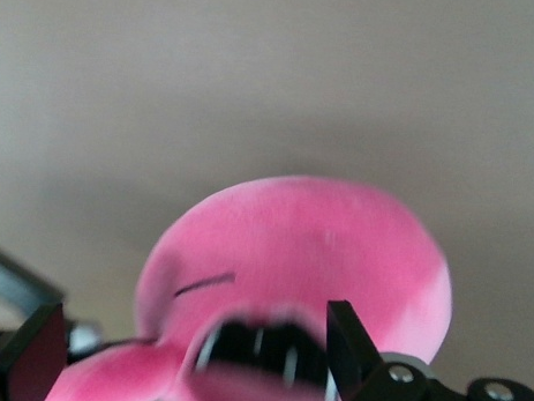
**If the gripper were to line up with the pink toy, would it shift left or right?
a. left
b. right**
b.

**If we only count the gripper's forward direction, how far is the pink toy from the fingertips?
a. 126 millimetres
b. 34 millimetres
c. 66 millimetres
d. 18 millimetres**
b.

